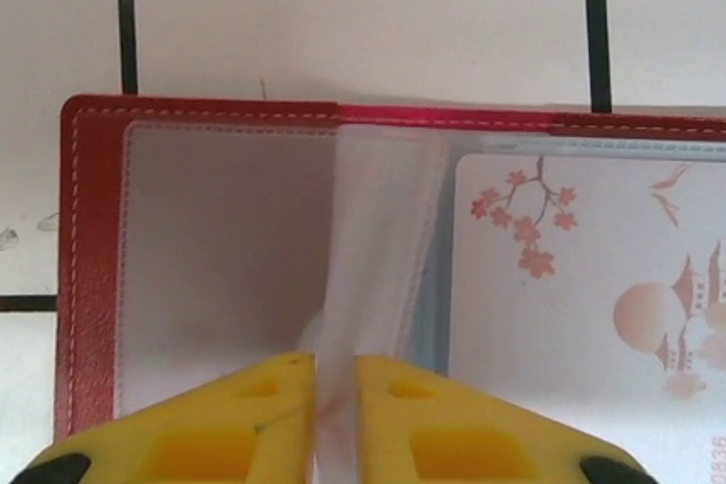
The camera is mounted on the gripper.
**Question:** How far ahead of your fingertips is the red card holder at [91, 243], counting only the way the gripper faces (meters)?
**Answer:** The approach depth from the fingertips to the red card holder at [91, 243] is about 0.050 meters.

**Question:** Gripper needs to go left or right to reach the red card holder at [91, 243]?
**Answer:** Measured against the claw, the red card holder at [91, 243] lies left.

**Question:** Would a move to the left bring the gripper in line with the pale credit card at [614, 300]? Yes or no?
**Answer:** no

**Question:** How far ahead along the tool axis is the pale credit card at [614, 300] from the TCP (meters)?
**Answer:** The gripper's remaining advance to be level with the pale credit card at [614, 300] is 0.030 meters.

